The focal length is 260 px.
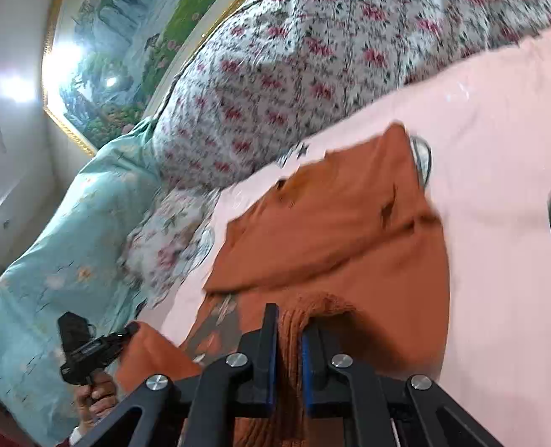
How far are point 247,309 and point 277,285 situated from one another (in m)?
0.067

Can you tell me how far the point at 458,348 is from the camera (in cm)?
14.3

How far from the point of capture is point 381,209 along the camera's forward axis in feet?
1.003

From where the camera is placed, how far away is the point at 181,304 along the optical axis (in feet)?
2.066

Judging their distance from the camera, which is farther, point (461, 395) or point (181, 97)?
point (181, 97)

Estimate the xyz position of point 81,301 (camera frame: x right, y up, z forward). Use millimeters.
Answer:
(-645, -240, 651)

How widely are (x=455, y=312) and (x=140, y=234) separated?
3.096 feet

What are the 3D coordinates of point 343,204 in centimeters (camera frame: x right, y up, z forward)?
(10.4, 3.0, 39.3)

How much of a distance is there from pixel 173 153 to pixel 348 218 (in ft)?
2.322

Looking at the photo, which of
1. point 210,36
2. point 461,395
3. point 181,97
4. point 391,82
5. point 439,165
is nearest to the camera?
point 461,395

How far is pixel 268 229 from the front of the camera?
51.8 cm

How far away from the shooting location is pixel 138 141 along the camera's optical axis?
36.51 inches

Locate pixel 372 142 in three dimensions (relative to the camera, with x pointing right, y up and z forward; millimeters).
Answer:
(164, 142, 408)

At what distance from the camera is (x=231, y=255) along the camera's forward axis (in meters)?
0.544

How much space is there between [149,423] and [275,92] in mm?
633

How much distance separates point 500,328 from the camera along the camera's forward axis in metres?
0.124

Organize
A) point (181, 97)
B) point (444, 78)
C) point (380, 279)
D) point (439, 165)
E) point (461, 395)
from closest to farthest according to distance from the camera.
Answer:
point (461, 395) → point (380, 279) → point (439, 165) → point (444, 78) → point (181, 97)

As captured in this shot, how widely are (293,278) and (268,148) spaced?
441 mm

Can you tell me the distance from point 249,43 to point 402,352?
0.649 m

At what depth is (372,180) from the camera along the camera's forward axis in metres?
0.360

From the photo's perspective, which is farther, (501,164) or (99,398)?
(99,398)

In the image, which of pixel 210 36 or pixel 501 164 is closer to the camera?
pixel 501 164

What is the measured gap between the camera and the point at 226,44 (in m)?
0.526
